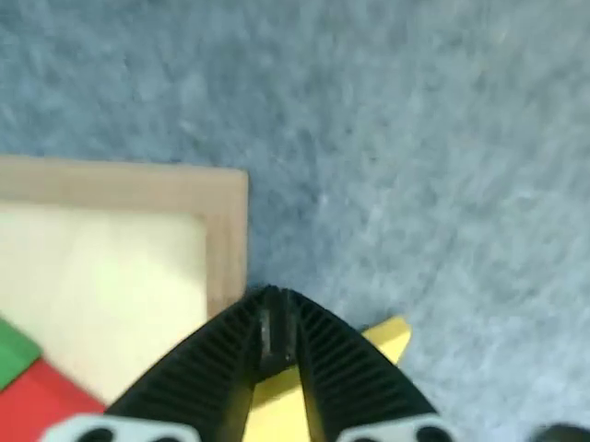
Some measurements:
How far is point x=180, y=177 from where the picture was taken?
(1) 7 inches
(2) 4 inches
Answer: (2) 4 inches
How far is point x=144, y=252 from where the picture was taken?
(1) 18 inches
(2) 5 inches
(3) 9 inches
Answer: (2) 5 inches
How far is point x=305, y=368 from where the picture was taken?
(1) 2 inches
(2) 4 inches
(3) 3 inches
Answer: (2) 4 inches
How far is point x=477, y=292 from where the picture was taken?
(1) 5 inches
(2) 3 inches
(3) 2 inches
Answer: (1) 5 inches
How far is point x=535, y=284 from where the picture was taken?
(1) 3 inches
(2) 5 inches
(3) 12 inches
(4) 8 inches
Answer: (2) 5 inches
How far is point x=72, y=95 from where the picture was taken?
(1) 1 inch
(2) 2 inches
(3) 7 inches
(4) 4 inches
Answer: (4) 4 inches
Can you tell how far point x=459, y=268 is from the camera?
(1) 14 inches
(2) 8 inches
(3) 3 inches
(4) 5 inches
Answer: (4) 5 inches
